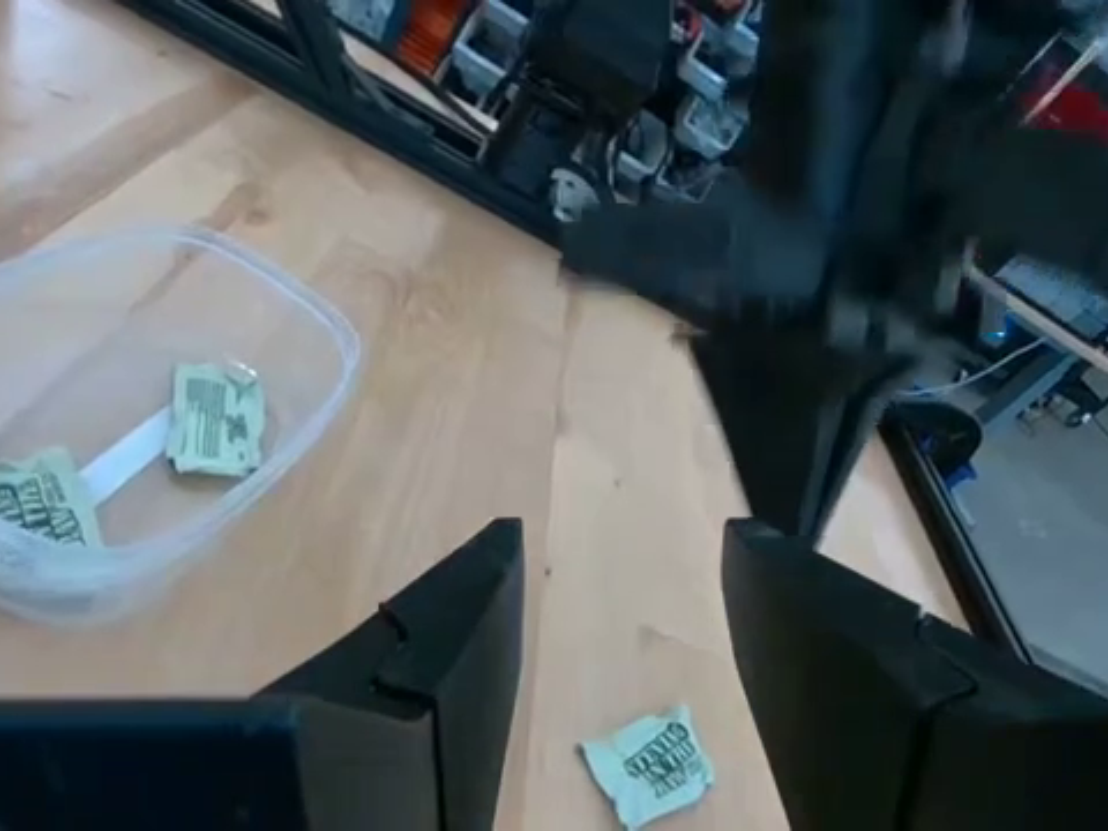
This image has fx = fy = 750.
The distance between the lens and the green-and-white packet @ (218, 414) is 26.8 centimeters.
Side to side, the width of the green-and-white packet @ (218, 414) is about 3.1 centimeters.
